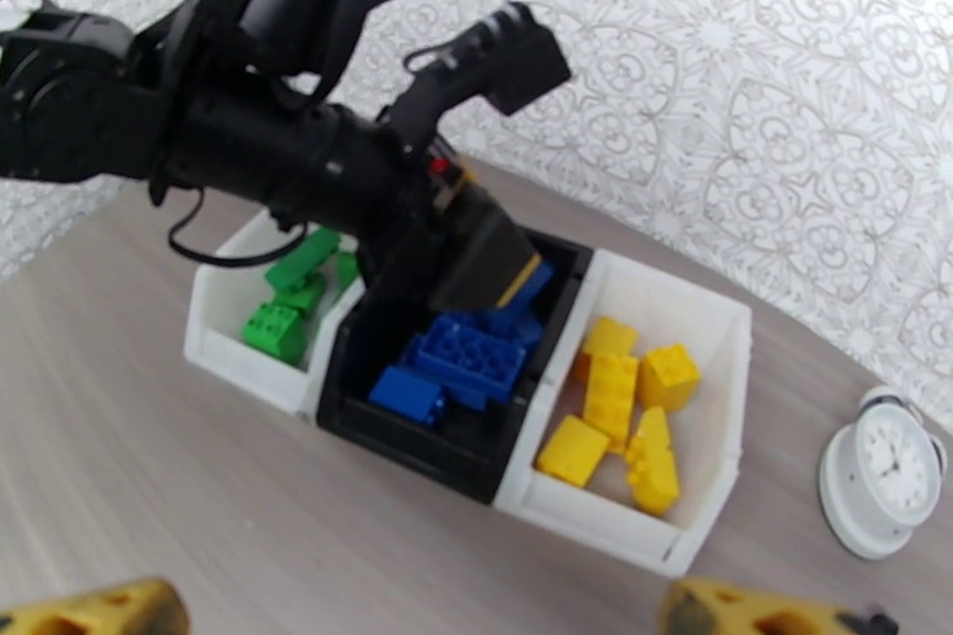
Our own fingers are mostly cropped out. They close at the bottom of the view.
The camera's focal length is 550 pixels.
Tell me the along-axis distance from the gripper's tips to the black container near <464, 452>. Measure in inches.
approx. 7.3 in
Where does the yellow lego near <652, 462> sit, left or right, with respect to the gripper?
right
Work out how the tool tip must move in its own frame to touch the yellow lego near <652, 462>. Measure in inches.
right by 5.2 in, then down by 4.5 in, then forward by 7.2 in
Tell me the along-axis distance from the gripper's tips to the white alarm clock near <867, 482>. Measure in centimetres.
approx. 13.6 cm
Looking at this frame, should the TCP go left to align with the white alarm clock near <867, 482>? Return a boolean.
false
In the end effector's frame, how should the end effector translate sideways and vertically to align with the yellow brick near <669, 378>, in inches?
right by 6.2 in, then down by 3.3 in
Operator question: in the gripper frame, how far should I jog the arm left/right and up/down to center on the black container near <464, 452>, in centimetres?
right by 1.7 cm, then down by 10.3 cm
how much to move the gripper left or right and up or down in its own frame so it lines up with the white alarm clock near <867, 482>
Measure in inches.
right by 11.8 in, then down by 4.5 in
